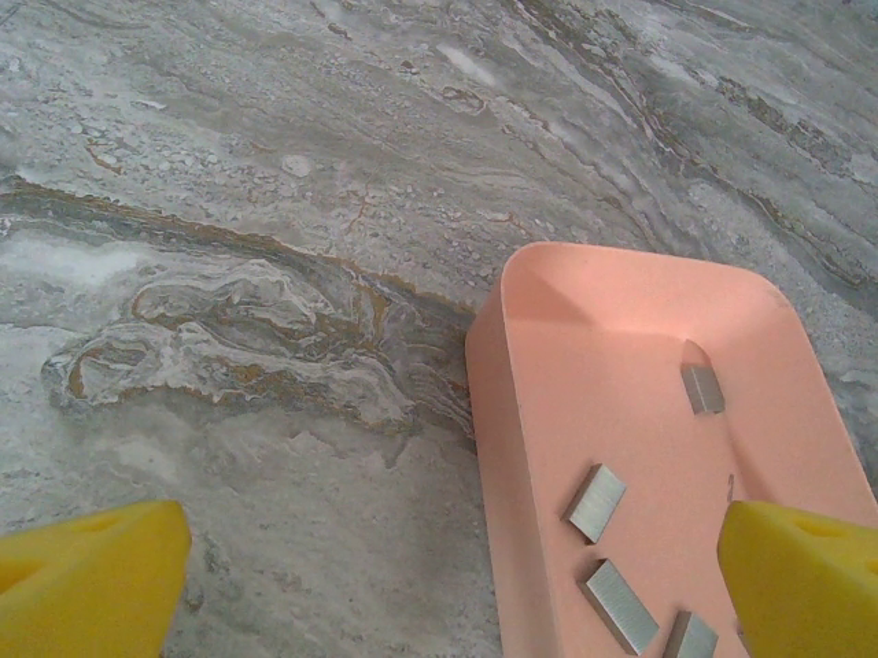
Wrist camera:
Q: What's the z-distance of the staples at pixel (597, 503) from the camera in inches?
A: about 7.2 inches
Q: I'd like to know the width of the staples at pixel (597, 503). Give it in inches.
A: about 0.5 inches
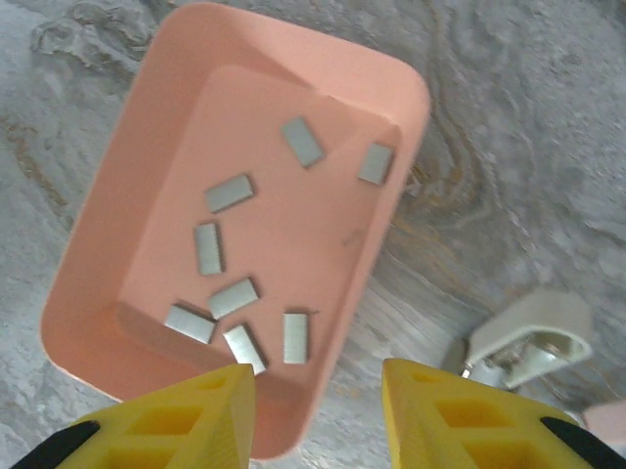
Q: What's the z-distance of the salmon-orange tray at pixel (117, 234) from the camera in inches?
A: about 7.8 inches
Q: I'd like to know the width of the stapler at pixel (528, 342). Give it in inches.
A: about 1.2 inches
